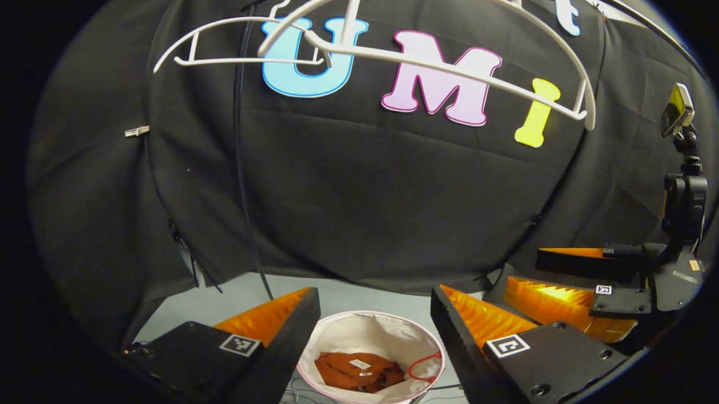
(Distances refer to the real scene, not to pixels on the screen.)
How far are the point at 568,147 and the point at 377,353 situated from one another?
1.19 m

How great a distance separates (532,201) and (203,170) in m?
1.40

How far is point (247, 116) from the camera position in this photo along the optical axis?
2.237ft

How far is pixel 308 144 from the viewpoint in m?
0.74

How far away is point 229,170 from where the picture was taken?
835 millimetres

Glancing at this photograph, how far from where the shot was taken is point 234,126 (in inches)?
18.58

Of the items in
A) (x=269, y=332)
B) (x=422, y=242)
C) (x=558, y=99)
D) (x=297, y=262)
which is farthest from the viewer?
(x=297, y=262)

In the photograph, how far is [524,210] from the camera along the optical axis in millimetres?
844

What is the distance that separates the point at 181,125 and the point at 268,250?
780mm

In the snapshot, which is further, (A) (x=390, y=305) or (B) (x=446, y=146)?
(A) (x=390, y=305)

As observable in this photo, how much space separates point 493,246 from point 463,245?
0.17 metres

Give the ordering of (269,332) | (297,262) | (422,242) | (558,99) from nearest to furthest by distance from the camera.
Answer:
(269,332) < (558,99) < (422,242) < (297,262)

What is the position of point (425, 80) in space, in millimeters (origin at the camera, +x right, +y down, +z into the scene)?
(190, -404, 586)

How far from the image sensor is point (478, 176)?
767 mm

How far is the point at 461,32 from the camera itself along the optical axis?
1.579ft

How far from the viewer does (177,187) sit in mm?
805

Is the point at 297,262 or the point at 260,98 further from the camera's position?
the point at 297,262

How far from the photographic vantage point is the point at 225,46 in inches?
20.37

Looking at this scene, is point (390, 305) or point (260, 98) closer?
point (260, 98)

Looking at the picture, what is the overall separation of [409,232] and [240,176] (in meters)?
0.68

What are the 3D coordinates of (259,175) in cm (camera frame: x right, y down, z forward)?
(-37.8, -10.7, 82.8)

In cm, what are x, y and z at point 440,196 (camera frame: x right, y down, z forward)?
(29.8, -1.9, 82.9)

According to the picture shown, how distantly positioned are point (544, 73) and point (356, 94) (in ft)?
2.20
